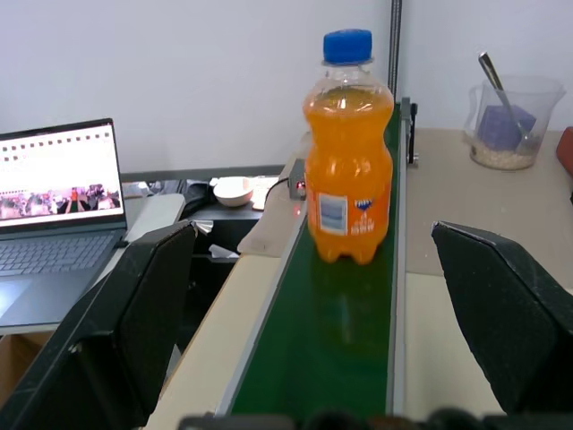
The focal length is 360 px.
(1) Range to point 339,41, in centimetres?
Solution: 20.5 cm
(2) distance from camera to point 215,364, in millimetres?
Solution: 275 mm
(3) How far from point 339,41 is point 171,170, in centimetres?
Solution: 74.3 cm
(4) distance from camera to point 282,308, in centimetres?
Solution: 24.3 cm
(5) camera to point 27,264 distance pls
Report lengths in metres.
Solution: 0.645 m
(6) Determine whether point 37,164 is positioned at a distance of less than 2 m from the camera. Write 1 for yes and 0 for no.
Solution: 1
